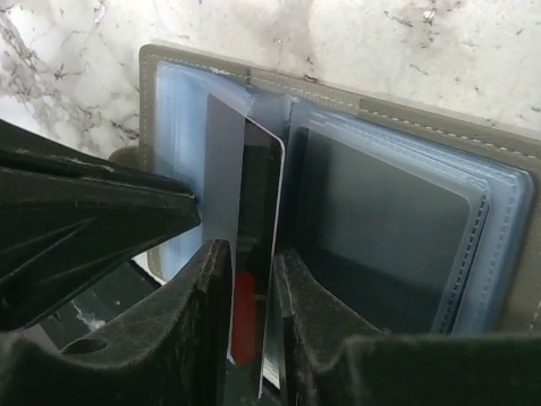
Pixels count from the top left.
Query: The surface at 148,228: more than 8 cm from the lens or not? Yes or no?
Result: Yes.
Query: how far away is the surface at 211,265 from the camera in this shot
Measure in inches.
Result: Somewhere near 4.7 in.
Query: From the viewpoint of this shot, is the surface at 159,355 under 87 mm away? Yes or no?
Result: Yes.
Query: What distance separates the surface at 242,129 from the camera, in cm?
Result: About 15.6 cm from the camera.
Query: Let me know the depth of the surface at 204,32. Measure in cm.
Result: The camera is 16.9 cm from the surface at 204,32.
